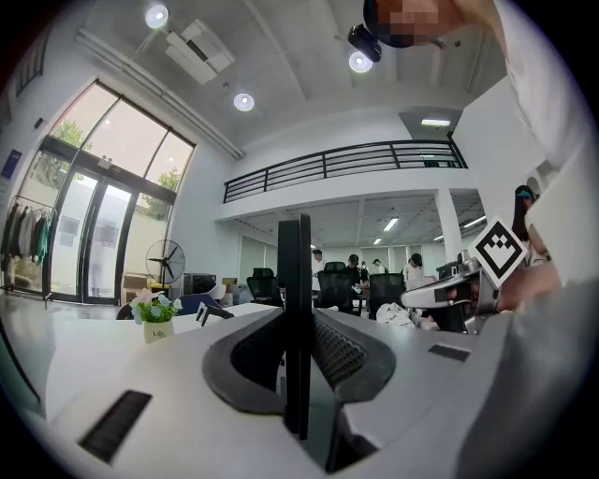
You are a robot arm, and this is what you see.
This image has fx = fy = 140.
The distance from the camera to pixel (176, 191) is 2.8 m.
How much farther pixel (280, 123) is than pixel (366, 132) from the camera: 0.8 m.
The camera is separated from pixel (194, 276) by 2.4 m.
Comparing pixel (282, 202) with pixel (255, 164), the nearer to the camera is pixel (282, 202).
The distance from the camera to pixel (352, 231) comes out to 4.9 m.
A straight line from pixel (194, 276) to pixel (282, 202) would be 2.3 m long.
